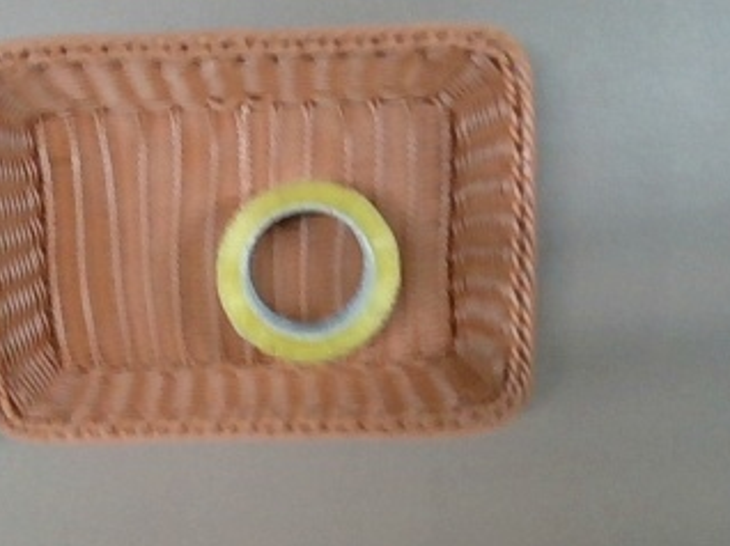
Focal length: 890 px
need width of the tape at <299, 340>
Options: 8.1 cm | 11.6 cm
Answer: 11.6 cm
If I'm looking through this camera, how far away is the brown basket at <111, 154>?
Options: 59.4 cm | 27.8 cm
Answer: 59.4 cm
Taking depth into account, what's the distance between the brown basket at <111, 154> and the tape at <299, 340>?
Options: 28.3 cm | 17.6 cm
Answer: 17.6 cm
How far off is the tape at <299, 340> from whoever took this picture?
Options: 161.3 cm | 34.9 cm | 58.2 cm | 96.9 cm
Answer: 58.2 cm
